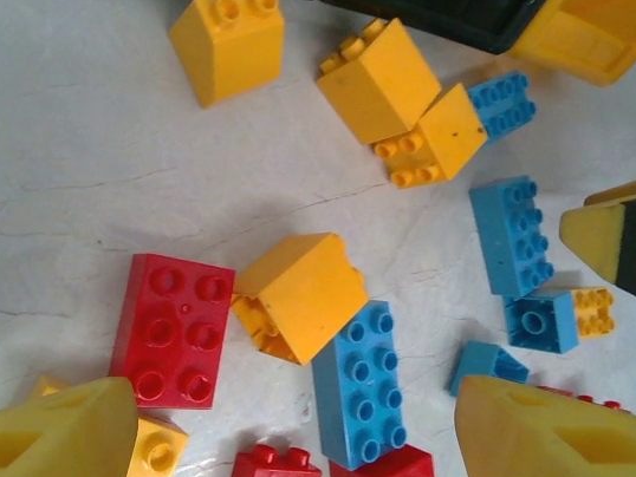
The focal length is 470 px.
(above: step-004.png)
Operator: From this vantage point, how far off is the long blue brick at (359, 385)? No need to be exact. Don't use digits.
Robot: nineteen centimetres
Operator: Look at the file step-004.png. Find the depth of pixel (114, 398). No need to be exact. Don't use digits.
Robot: eight centimetres
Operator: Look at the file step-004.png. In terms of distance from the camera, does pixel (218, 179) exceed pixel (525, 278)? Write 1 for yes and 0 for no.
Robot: 0
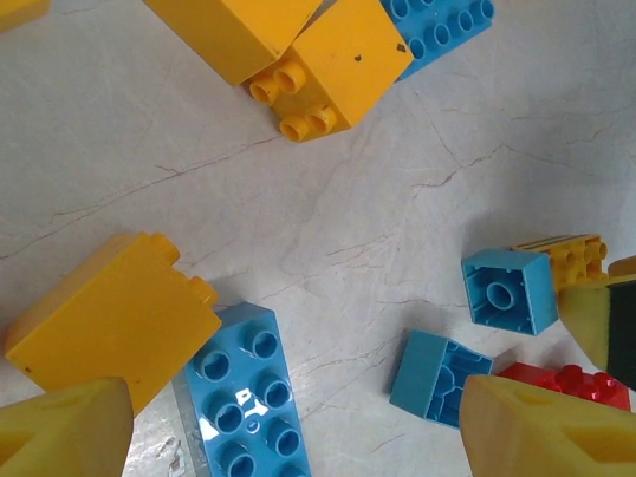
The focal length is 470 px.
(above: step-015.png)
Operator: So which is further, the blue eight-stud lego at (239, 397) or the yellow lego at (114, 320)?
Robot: the blue eight-stud lego
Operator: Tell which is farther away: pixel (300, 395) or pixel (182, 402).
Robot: pixel (300, 395)
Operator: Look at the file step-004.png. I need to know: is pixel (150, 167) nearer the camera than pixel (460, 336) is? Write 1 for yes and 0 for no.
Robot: 1
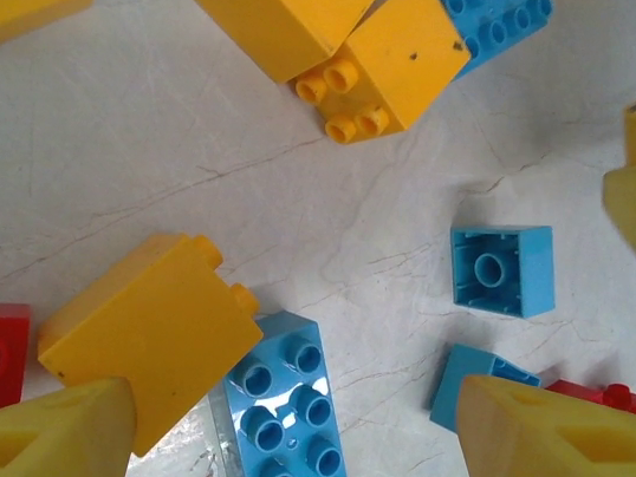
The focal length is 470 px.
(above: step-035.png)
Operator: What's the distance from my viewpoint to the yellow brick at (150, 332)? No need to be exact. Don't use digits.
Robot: ten centimetres
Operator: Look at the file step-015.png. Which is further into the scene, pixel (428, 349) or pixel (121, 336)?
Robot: pixel (428, 349)
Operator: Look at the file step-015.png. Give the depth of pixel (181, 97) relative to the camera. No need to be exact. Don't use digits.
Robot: fourteen centimetres
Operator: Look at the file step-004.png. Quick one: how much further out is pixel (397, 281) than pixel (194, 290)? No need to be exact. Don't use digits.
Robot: eight centimetres
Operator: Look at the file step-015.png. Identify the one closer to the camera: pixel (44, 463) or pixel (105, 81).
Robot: pixel (44, 463)
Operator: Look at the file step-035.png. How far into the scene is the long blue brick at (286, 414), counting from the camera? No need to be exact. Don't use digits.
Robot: thirteen centimetres
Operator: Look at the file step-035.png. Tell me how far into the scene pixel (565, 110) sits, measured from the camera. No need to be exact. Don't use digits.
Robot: twenty-three centimetres
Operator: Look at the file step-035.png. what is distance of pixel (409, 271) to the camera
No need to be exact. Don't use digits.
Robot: eighteen centimetres
